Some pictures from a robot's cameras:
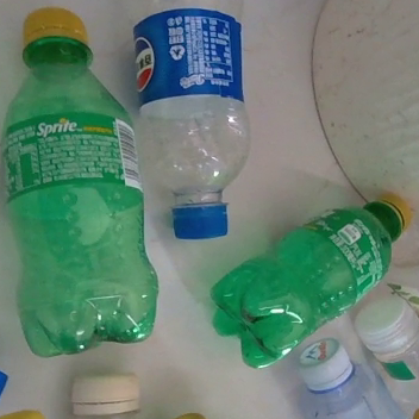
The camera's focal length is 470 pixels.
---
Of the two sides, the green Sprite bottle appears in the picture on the left.
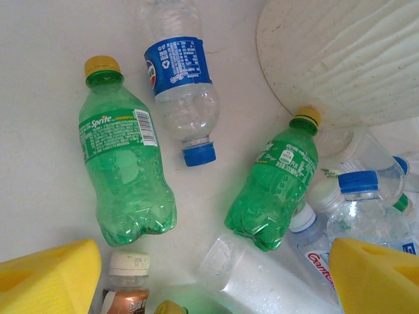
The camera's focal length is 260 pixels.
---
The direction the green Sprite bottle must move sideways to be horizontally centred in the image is right.
